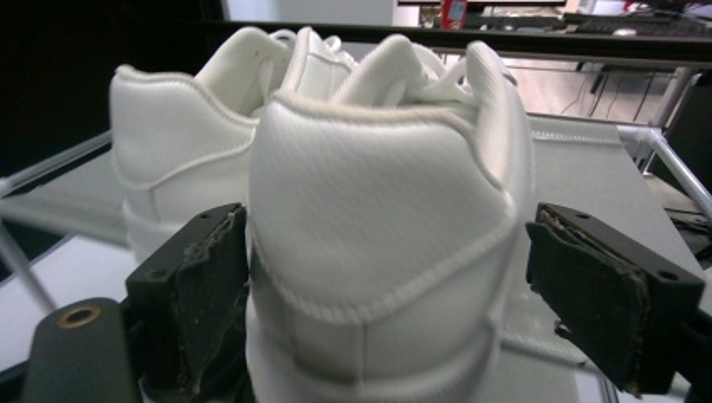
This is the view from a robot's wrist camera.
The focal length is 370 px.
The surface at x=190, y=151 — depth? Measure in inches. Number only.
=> 6
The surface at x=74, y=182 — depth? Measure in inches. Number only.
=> 11
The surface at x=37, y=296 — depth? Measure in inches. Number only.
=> 12
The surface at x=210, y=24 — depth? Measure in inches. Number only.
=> 42
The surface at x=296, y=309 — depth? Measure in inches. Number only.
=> 3
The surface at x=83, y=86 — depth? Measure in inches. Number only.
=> 44
